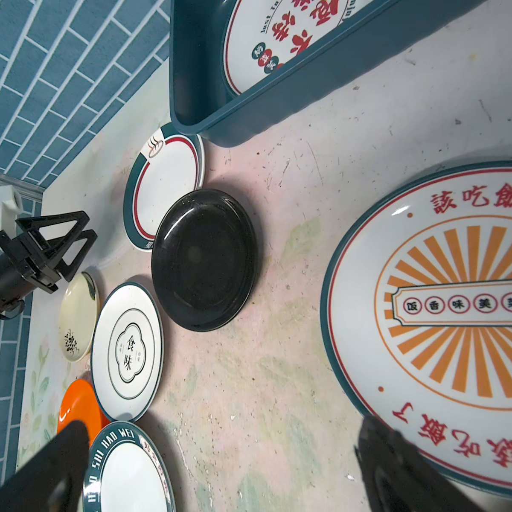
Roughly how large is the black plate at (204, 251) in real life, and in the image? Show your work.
Real size ≈ 15.2 cm
Opposite edges: (204, 189), (204, 330)
Size in pixels = 330 - 189 = 141 px
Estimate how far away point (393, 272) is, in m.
0.220
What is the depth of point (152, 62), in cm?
52.8
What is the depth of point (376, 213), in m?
0.222
